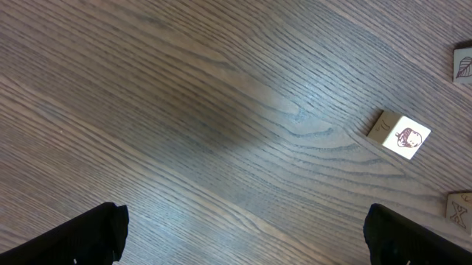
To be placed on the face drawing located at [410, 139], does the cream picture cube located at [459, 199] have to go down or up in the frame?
Up.
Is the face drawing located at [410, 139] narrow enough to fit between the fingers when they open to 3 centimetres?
Yes.
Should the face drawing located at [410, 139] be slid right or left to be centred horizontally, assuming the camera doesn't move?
Left.
